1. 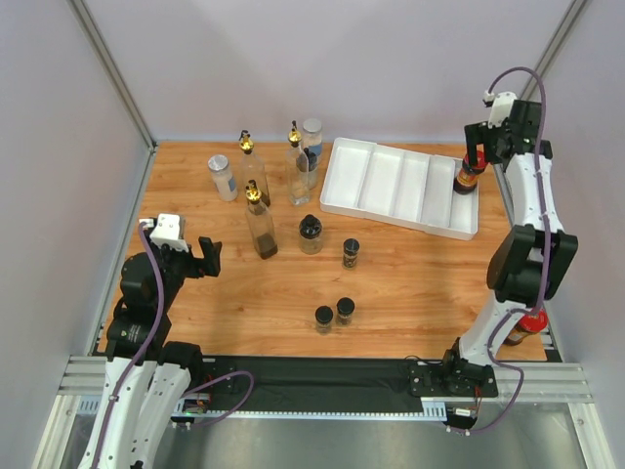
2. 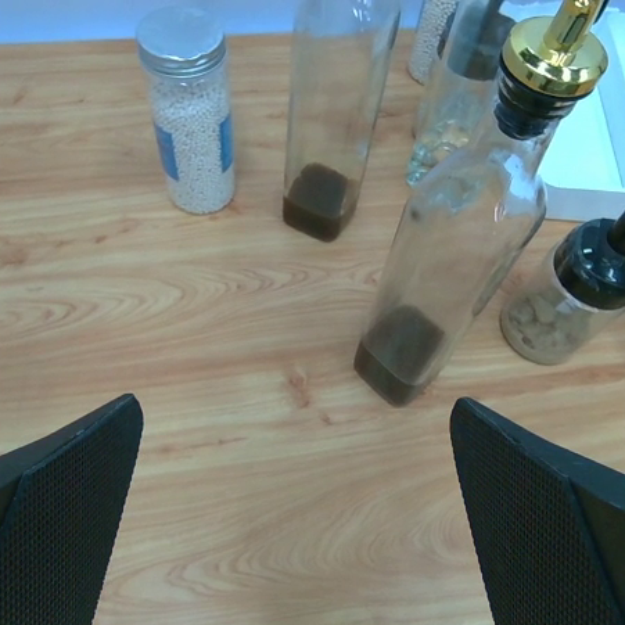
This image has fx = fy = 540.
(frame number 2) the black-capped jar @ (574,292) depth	34.7cm
